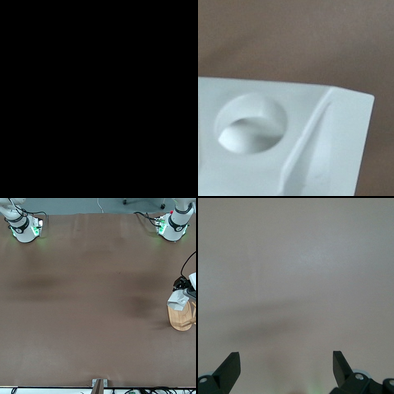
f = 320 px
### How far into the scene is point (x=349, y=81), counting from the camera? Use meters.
The depth of point (x=349, y=81) is 0.408 m.

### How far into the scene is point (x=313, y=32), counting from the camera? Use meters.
The depth of point (x=313, y=32) is 0.400 m.

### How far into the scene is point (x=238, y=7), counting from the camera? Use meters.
The depth of point (x=238, y=7) is 0.381 m.

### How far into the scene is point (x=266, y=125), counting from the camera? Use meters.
The depth of point (x=266, y=125) is 0.120 m.

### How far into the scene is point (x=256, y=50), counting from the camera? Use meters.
The depth of point (x=256, y=50) is 0.384 m.

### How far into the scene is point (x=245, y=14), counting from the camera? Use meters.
The depth of point (x=245, y=14) is 0.382 m.

